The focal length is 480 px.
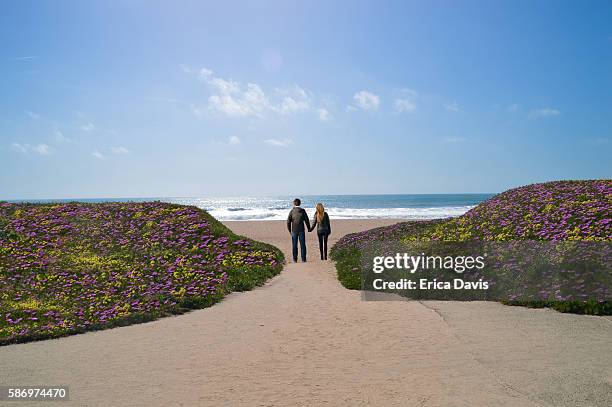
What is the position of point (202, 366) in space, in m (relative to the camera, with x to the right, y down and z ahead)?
(-1.96, 3.08, 9.14)

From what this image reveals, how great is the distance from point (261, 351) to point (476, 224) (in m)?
14.5

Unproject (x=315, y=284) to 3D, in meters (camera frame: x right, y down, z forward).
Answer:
(0.35, 2.98, 17.75)

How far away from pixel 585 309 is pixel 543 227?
5.76 m

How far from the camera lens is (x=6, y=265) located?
19.8 meters

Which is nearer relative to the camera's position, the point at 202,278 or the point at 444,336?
the point at 444,336

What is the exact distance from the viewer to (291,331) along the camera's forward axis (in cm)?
1153

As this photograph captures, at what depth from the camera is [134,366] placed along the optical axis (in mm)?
9234

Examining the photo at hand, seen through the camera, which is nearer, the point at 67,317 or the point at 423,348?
the point at 423,348

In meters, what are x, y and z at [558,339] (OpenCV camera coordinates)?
(5.48, 2.95, 10.48)

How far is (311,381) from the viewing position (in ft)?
26.9

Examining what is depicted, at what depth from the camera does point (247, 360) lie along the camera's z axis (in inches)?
372

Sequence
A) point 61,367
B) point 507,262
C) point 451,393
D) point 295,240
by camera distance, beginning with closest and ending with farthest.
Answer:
point 451,393 < point 61,367 < point 507,262 < point 295,240

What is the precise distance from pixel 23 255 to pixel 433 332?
18561mm

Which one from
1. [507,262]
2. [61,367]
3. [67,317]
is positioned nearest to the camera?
[61,367]

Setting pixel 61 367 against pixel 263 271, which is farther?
pixel 263 271

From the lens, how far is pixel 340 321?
12422 millimetres

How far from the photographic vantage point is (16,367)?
9.50 metres

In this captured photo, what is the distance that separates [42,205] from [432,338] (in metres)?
28.1

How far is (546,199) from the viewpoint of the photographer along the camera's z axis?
20797 mm

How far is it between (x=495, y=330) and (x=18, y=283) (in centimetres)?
1622

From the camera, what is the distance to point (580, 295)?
1326 centimetres

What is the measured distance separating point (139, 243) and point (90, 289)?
738 cm
